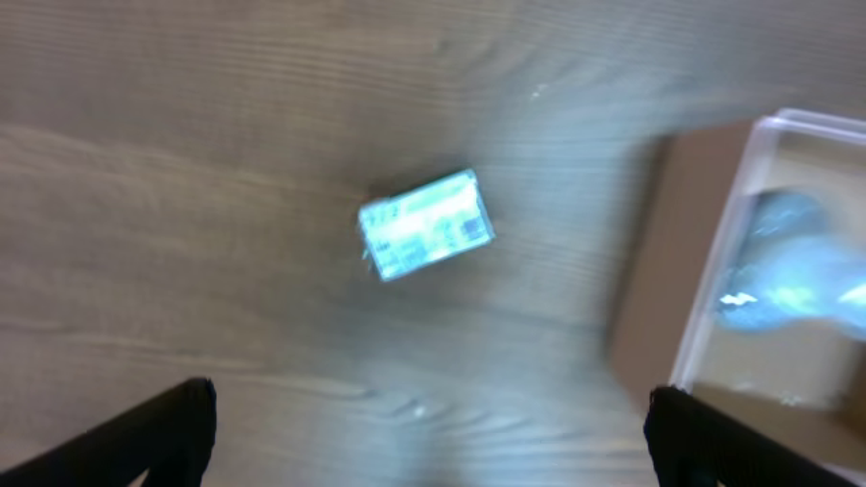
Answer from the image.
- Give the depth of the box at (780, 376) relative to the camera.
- ~34.4 cm
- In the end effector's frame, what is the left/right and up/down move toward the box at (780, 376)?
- 27.5 cm to the right, 17.3 cm down
